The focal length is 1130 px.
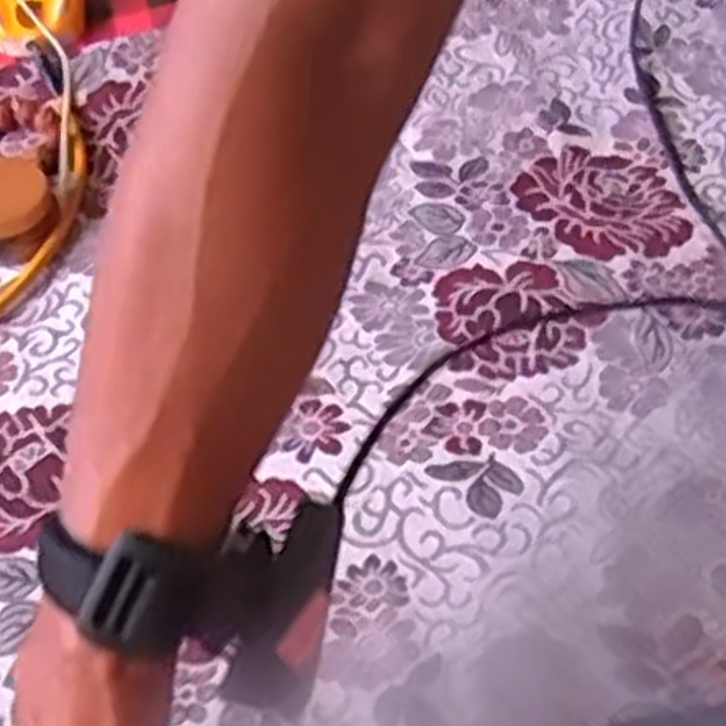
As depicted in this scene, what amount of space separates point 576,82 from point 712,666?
410 millimetres

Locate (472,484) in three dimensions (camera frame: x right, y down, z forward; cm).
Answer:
(5.8, 6.4, 59.6)

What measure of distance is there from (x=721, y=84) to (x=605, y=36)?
0.09 m

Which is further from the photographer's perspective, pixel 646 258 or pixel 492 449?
pixel 646 258

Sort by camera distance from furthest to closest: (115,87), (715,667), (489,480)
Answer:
(115,87), (489,480), (715,667)

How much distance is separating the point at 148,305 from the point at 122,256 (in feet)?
0.05

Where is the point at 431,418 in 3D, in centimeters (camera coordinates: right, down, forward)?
(3.8, 3.1, 62.1)

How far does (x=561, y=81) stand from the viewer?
768 millimetres

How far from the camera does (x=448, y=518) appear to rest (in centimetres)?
58.7

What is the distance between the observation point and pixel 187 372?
32.6 cm

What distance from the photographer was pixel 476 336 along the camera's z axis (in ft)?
2.13

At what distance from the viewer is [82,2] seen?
813 millimetres

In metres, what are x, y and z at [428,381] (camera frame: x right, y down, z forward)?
(0.037, 0.010, 0.636)

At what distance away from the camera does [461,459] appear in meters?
0.60

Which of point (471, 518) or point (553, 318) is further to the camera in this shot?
point (553, 318)

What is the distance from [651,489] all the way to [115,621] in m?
0.34

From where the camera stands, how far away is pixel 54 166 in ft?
2.39

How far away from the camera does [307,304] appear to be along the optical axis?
345 millimetres

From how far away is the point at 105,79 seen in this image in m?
0.78

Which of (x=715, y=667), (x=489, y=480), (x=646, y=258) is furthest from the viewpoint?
(x=646, y=258)

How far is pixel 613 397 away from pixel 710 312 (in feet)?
0.29

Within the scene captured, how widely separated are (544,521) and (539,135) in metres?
0.28
